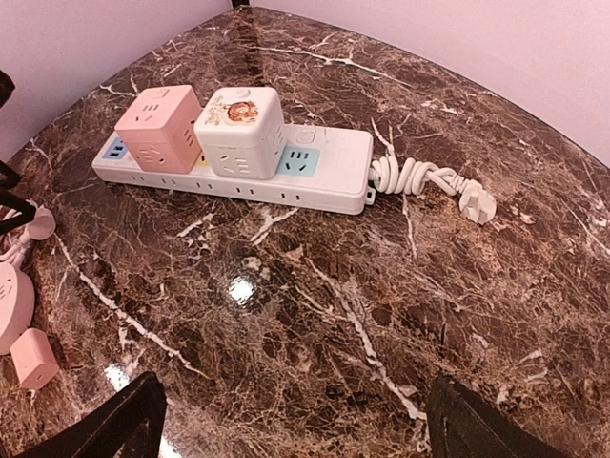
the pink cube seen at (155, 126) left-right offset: Left by 11.5 cm.
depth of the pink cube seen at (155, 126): 23.9 cm.
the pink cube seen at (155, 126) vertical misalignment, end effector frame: Up by 6.0 cm.
